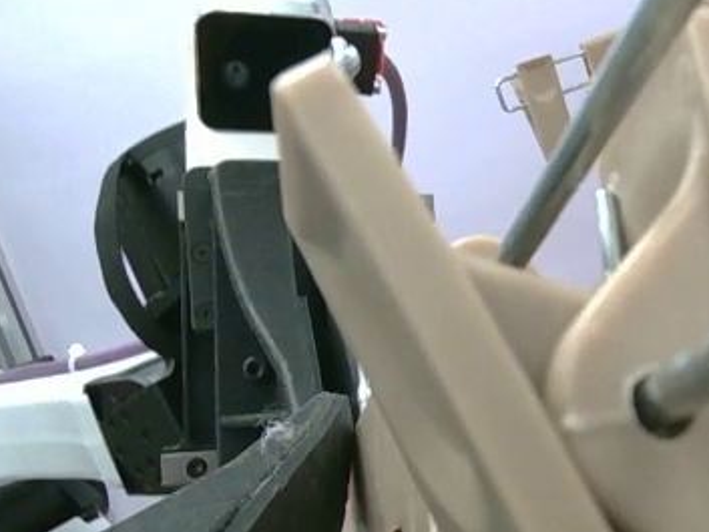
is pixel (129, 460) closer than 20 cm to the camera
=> Nope.
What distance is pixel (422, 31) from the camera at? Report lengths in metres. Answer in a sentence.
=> The camera sees pixel (422, 31) at a depth of 0.699 m.
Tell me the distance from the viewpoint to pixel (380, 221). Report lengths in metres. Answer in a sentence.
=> The estimated depth of pixel (380, 221) from the camera is 0.062 m.
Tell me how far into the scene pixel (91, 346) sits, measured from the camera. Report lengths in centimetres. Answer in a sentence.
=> Along the camera's viewing axis, pixel (91, 346) is 83.1 cm out.
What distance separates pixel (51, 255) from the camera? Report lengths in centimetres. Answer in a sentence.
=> The range from the camera to pixel (51, 255) is 82.3 cm.
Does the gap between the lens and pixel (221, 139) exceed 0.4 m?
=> Nope.
